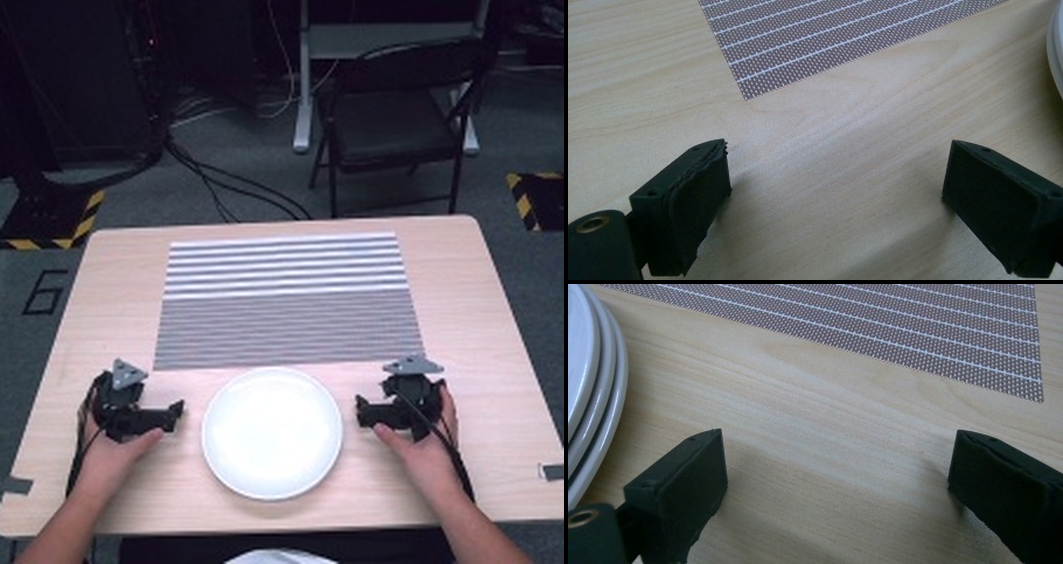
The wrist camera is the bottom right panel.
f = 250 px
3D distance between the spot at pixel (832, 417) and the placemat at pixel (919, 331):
0.073 meters
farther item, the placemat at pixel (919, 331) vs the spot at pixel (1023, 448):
The placemat at pixel (919, 331)
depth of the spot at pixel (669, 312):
0.145 meters
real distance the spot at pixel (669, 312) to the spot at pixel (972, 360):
0.168 meters
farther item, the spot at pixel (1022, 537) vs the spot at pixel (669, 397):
The spot at pixel (669, 397)
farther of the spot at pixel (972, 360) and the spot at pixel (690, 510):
The spot at pixel (972, 360)
